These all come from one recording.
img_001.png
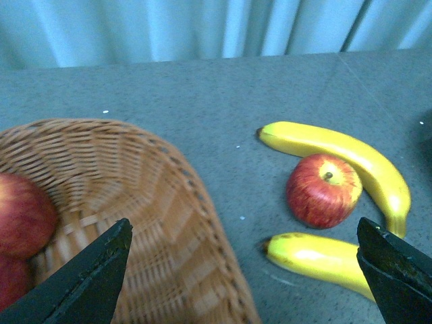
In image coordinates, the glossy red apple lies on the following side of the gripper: left.
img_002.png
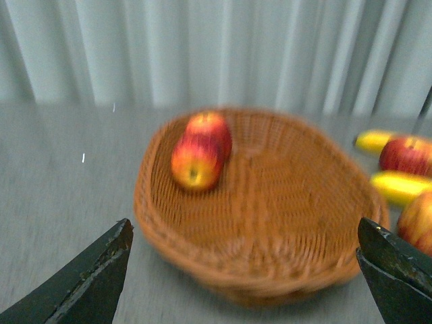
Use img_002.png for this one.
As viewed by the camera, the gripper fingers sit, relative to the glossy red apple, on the left.
